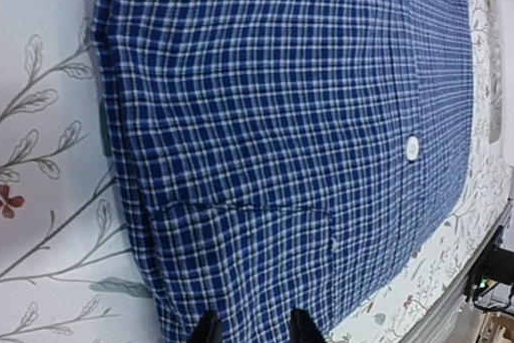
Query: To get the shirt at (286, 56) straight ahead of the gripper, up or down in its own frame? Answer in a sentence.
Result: In the gripper's frame, pointing straight at the shirt at (286, 56) requires the gripper to move up.
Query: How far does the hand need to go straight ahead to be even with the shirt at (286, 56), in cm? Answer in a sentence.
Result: Projected onto the approach axis, the distance from the fingertips to the shirt at (286, 56) comes to 7 cm.
